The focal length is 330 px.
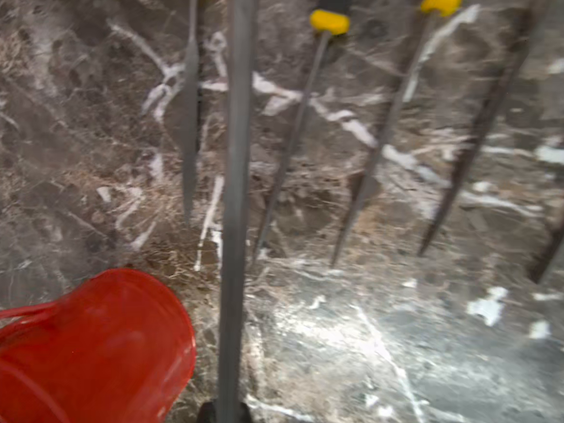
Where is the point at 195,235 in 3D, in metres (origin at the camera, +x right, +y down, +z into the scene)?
(-0.052, 0.014, 0.186)

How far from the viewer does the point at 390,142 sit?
0.563 ft

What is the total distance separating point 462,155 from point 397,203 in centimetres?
3.3

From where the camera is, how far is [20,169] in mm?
191

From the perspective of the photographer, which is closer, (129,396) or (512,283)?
(129,396)

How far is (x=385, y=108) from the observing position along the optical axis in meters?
0.170

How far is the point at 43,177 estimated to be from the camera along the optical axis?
19.0cm

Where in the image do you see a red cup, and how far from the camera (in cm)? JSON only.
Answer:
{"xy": [71, 372], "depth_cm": 10.7}

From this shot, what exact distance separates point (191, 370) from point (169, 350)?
3.8 cm

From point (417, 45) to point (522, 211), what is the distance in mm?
86

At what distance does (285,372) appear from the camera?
193mm

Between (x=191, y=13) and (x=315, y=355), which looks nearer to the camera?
(x=191, y=13)

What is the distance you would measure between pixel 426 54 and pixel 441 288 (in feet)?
0.343

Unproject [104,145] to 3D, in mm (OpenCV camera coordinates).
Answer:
(-108, -37, 184)

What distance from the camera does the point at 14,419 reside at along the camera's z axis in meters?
0.083

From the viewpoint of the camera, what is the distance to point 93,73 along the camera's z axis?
0.587 ft

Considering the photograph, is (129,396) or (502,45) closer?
(129,396)

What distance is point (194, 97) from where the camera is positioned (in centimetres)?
17.2
